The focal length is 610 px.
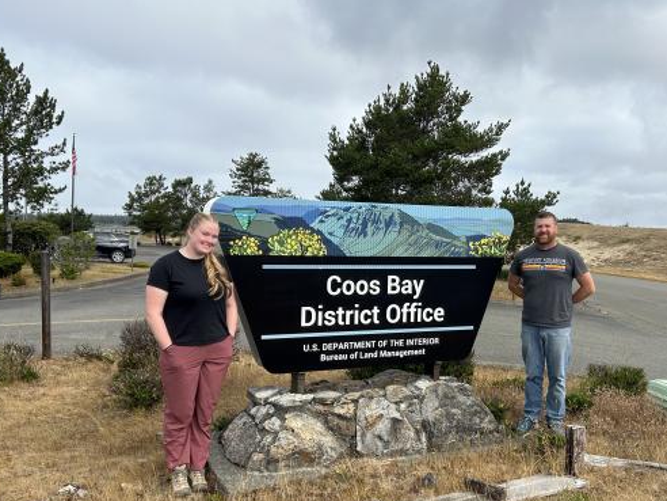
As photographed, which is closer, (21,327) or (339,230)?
(339,230)

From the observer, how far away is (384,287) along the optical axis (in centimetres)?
508

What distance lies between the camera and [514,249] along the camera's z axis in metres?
20.8

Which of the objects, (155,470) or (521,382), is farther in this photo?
(521,382)

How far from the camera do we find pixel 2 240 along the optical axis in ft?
83.6

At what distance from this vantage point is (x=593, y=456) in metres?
4.48

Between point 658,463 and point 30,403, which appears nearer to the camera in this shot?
point 658,463

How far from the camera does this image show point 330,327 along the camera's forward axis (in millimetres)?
4950

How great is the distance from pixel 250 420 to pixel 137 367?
10.2 ft

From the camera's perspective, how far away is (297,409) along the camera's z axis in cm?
472

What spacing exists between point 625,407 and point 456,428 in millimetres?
1893

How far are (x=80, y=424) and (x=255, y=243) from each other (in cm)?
292

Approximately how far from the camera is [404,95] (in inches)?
784

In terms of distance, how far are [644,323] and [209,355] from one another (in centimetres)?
1343

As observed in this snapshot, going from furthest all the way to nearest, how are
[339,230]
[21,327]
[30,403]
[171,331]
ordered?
[21,327] → [30,403] → [339,230] → [171,331]

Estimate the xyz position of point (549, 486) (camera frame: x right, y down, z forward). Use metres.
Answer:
(1.41, 1.53, 3.86)

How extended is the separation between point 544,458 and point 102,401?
185 inches

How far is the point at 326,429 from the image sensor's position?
476 cm

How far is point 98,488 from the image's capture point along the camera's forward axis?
4.35m

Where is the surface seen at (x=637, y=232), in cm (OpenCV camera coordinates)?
(3633, -213, 7142)

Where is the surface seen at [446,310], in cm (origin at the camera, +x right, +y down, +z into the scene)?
(100, 53, 535)

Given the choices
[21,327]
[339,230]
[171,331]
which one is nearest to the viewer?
[171,331]

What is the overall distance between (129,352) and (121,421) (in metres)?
1.70
